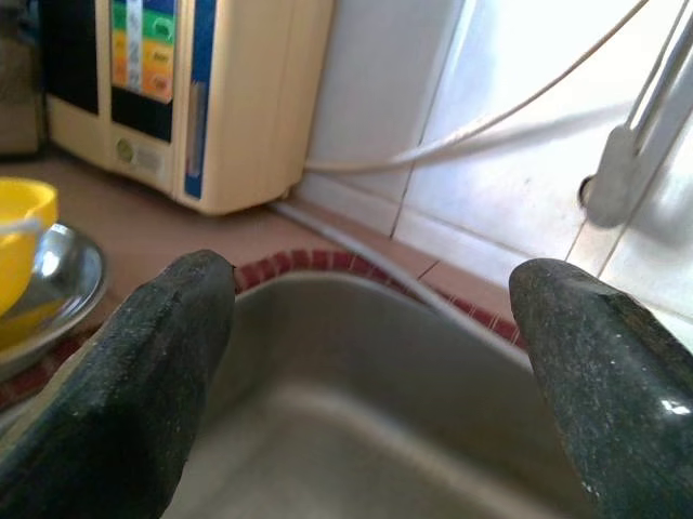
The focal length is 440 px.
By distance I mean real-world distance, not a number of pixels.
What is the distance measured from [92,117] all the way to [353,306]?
280 millimetres

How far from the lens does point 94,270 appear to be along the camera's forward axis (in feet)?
0.75

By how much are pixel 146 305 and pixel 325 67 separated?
42.3 cm

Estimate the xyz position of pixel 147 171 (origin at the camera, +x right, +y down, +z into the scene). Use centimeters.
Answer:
(-16.7, -6.8, 36.2)

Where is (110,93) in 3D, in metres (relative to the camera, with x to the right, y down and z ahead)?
(-0.195, -0.131, 0.357)

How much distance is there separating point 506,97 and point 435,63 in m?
0.07

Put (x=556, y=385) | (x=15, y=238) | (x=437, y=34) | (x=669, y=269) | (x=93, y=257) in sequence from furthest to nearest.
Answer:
(x=437, y=34), (x=669, y=269), (x=93, y=257), (x=15, y=238), (x=556, y=385)

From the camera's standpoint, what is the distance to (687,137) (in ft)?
1.05

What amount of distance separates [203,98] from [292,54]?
0.09 m

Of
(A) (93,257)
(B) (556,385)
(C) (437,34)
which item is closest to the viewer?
(B) (556,385)

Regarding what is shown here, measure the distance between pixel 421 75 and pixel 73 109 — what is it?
31.6cm

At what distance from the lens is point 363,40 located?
16.54 inches

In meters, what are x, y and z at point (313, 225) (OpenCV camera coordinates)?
(-0.033, -0.026, 0.421)

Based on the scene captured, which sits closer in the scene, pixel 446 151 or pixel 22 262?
pixel 22 262

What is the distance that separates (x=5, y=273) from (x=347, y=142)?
12.91 inches

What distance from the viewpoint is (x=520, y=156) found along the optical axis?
377 mm

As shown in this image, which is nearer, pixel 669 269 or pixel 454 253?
pixel 669 269

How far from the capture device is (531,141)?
0.37m

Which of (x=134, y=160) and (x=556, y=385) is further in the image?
(x=134, y=160)

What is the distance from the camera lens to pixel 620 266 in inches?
14.17

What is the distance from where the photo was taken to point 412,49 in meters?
0.40

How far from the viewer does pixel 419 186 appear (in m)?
0.43

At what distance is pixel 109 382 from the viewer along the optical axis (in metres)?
0.06
